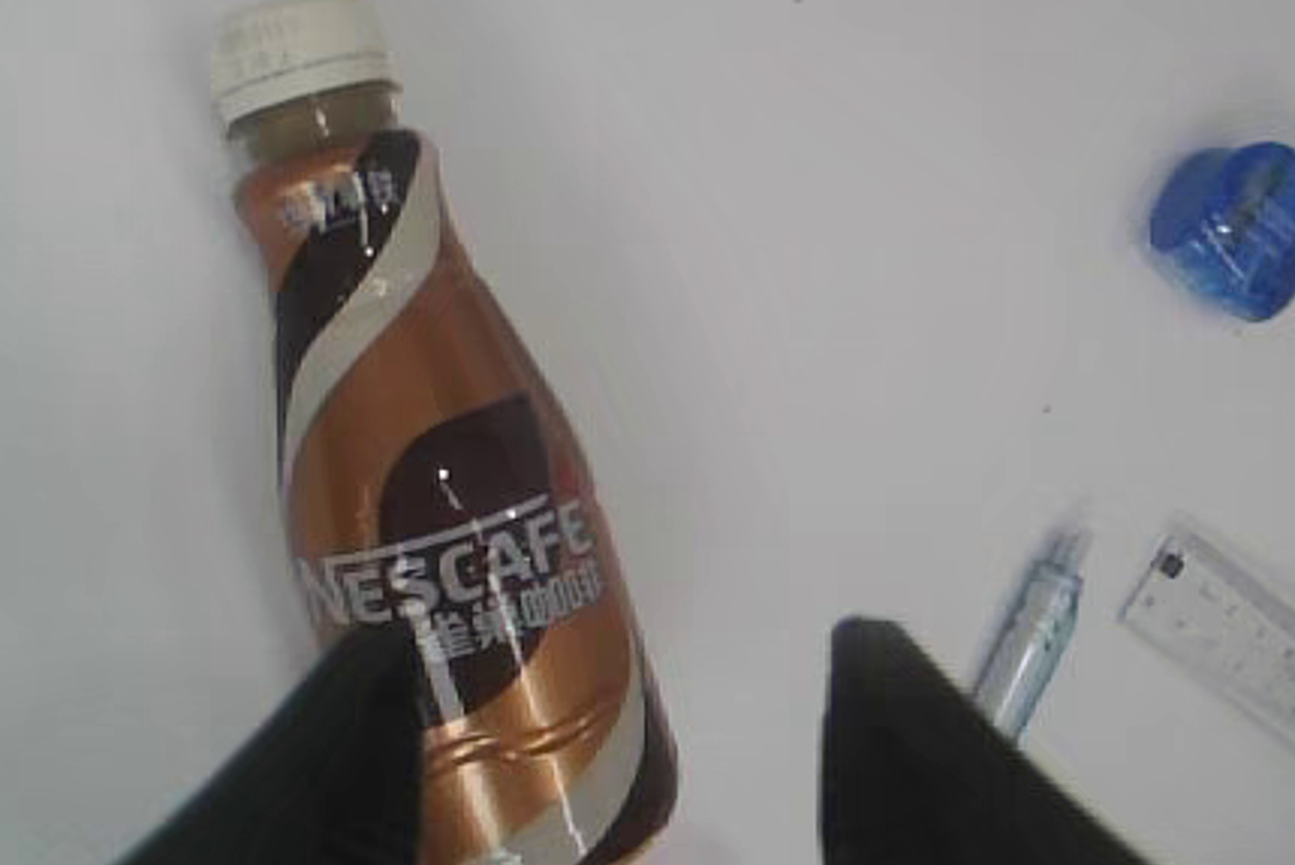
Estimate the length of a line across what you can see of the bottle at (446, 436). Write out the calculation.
True size ≈ 5.2 cm
Endpoints: (282, 493), (555, 399)
Apparent size = √((555 - 282)² + (493 - 399)²) = 289 px
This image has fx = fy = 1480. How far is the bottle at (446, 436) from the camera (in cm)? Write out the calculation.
Distance from the camera = focal length × true size / apparent size = 1480 × 5.2 / 289 = 26.6 cm
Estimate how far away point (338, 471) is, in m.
0.256
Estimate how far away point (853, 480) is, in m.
0.342
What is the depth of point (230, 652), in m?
0.295
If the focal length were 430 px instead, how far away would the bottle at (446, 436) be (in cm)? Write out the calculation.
Distance from the camera = focal length × true size / apparent size = 430 × 5.2 / 289 = 7.7 cm
